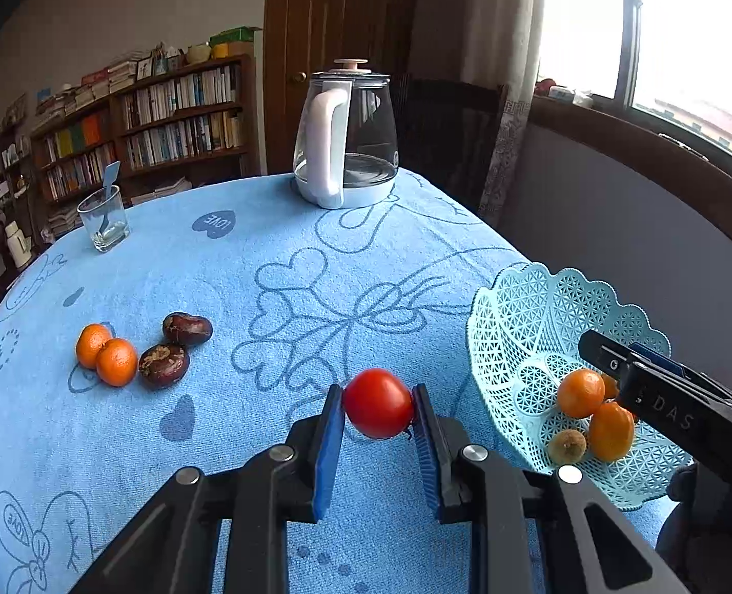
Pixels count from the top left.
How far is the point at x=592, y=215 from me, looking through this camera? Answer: 68.4 centimeters.
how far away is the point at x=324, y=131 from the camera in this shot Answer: 30.3 centimeters.
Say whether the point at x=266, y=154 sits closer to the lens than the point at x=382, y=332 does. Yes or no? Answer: No.
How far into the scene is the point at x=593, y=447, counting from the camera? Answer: 16.0 centimeters.
